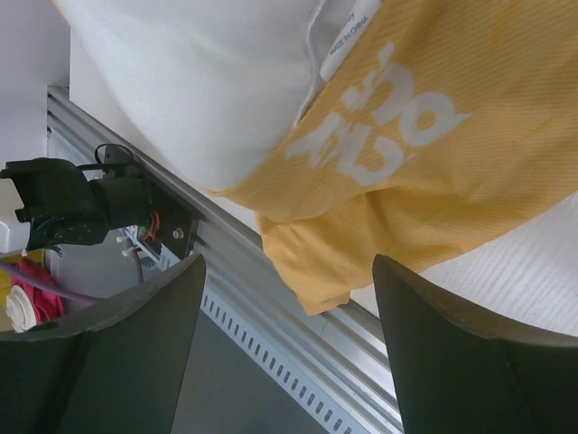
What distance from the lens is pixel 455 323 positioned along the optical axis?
7.8cm

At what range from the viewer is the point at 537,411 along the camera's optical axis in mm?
55

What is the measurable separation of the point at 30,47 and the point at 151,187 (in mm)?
354

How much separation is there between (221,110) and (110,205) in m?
0.341

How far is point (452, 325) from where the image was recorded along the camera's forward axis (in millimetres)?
77

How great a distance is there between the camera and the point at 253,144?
4.76 inches

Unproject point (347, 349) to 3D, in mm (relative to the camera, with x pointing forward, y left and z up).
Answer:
(324, -51, -121)

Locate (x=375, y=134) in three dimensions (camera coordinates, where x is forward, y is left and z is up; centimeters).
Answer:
(16.4, -3.9, 4.1)

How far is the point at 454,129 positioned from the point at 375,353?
0.706 feet

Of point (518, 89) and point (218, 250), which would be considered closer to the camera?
point (518, 89)

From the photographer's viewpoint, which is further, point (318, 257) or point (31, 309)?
point (31, 309)

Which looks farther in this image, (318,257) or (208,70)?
(318,257)

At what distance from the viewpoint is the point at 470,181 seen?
221 millimetres

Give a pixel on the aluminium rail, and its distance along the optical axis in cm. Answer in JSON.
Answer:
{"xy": [271, 298], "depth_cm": 36.6}

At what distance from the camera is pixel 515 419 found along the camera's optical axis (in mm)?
59

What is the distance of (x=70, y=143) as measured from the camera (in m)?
0.568

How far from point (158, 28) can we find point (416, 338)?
113 millimetres

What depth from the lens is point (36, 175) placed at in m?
0.338
